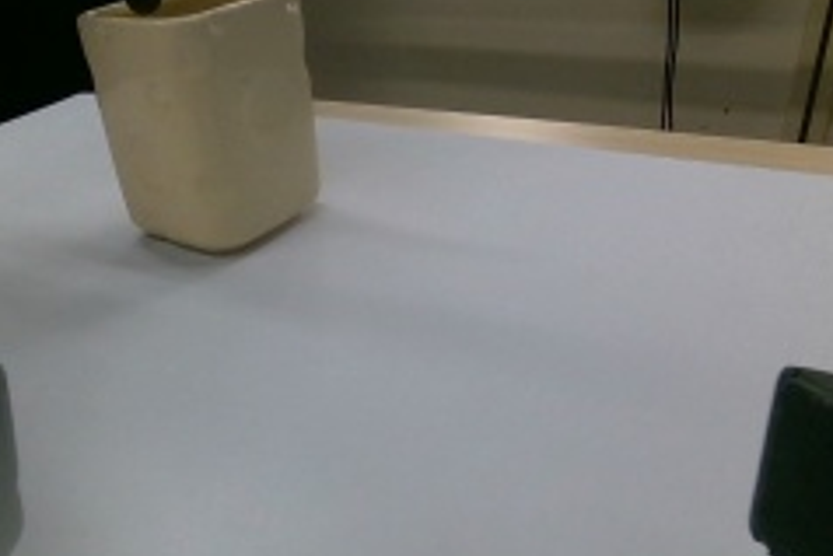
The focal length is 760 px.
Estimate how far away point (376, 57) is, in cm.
169.5
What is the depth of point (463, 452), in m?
0.229
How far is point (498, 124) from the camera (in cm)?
53.5
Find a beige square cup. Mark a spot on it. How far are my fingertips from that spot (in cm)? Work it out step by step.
Where the fingertips would meet: pixel (374, 386), depth: about 11.2 cm
Beige square cup: pixel (197, 64), depth: about 31.0 cm
Forward = object depth - fingertip depth = 31.0 - 11.2 = 19.8 cm
Right of the fingertips: about -5.6 cm
Down from the fingertips: about -12.0 cm
Total distance = sqrt(forward^2 + right^2 + down^2) = sqrt(19.8^2 + (-5.6)^2 + (-12.0)^2) = 23.8 cm
